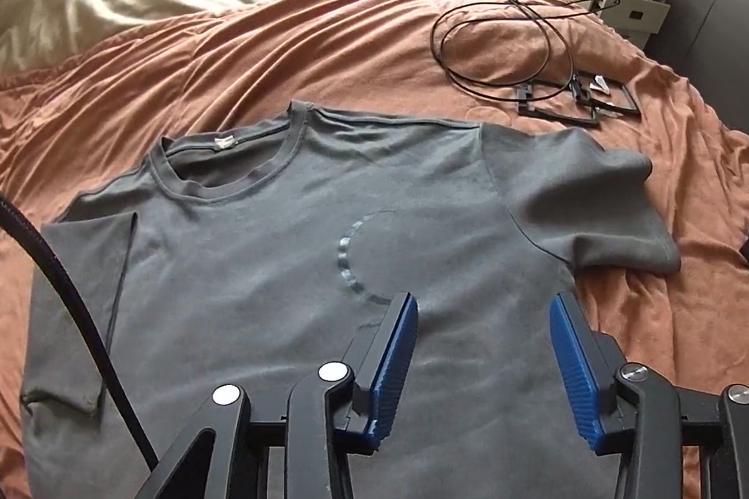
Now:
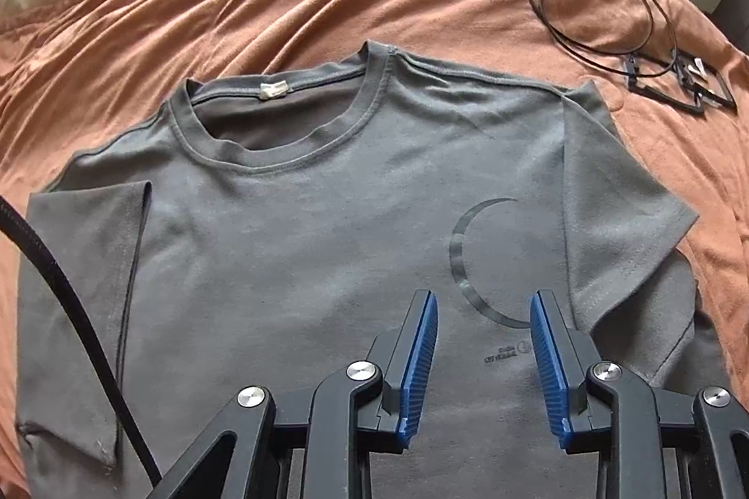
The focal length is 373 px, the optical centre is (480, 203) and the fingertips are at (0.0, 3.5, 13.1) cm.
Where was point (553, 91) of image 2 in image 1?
[442, 123]
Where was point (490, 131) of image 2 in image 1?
[382, 161]
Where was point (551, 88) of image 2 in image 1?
[441, 122]
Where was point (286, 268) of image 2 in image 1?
[227, 266]
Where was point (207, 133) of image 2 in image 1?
[177, 176]
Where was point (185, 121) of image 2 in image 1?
[161, 168]
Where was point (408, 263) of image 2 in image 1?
[308, 259]
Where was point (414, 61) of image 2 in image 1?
[327, 113]
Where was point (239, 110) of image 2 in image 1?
[200, 159]
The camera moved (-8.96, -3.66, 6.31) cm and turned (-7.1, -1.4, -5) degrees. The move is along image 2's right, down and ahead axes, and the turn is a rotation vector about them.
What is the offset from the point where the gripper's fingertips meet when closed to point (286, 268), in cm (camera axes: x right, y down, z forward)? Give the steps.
In image 1: (227, 266)
Lens distortion: large, but it mostly cancels out here
Without the rotation = (227, 266) rotated by (7.1, 1.4, 5) degrees = (240, 197)
Disparity in y = 197 - 268 = -71 px
Pixels from centre = 197 - 203 = -6 px
Depth = (focal length * move down - pixels from centre * move ahead) / disparity = (373 * (-3.66) - (-6) * 6.31) / (-71) = (-1365.18 - (-37.86)) / (-71) = -1327.32 / (-71) = 18.7 cm
Right of the camera: about -10.8 cm
Down from the camera: about 3.6 cm
Offset = (right, down, depth) - fingertips = (-10.8, 3.6, 18.7) - (0.0, 3.5, 13.1) = (-10.8, 0.1, 5.6) cm
Between the fingers? no
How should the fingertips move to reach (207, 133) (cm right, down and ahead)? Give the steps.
In image 1: (177, 176)
Lens distortion: too large to triangulate
Estimated depth: about 22.3 cm
Right of the camera: about -20.7 cm
Down from the camera: about -5.4 cm
Offset = (right, down, depth) - fingertips = (-20.7, -5.4, 22.3) - (0.0, 3.5, 13.1) = (-20.7, -8.9, 9.2) cm
Between the fingers? no
